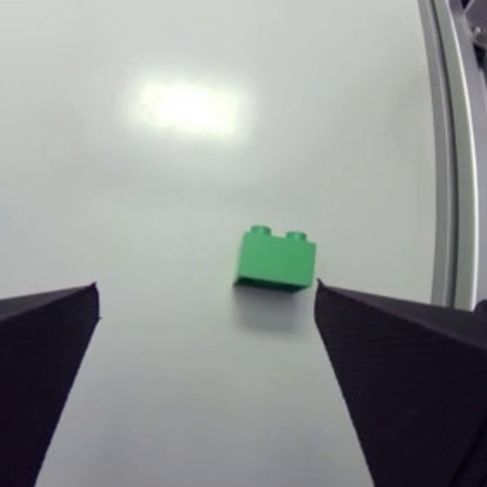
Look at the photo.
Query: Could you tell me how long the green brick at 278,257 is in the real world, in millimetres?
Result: 31 mm
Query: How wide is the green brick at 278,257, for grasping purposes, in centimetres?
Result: 2.2 cm
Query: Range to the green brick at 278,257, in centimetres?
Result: 15.9 cm
